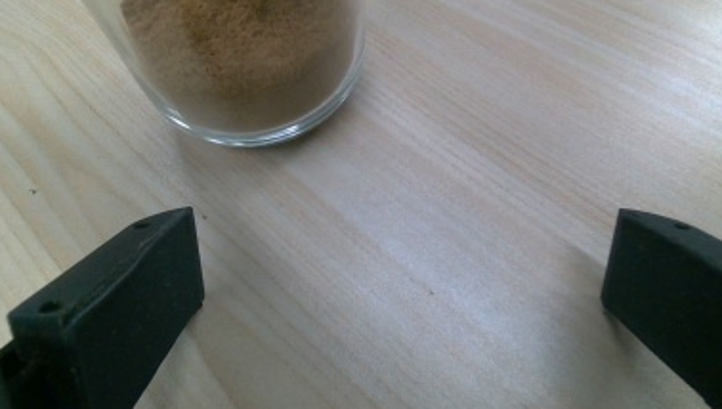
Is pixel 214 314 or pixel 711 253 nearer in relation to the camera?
pixel 711 253

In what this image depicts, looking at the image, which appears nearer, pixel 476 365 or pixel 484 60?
pixel 476 365

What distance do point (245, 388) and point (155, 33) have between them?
6.4 cm

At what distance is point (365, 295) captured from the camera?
80mm

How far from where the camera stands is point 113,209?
0.293 ft

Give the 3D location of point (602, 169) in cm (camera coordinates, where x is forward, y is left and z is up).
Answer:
(9.2, -5.4, 0.8)

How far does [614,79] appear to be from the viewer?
0.104m

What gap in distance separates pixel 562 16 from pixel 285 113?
0.279ft

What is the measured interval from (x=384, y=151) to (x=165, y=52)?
48 mm

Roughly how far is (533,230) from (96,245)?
9.0 cm

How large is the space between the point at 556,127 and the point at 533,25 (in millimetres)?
34

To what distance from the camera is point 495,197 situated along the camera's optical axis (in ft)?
0.294

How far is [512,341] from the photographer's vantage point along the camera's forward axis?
0.251ft

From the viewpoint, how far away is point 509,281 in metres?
0.081

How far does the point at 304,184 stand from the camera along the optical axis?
91 millimetres

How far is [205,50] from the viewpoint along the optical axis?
73mm

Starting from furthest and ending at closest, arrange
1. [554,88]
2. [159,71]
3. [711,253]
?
[554,88]
[159,71]
[711,253]

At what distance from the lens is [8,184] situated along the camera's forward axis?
9.2cm

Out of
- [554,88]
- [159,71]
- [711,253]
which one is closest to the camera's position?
[711,253]

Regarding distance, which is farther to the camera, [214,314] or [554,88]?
[554,88]

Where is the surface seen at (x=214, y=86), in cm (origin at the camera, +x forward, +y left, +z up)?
(7.6, 2.7, 2.2)

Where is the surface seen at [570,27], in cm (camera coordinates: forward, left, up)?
(11.2, -5.7, 4.9)

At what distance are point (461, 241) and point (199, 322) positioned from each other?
5.3cm
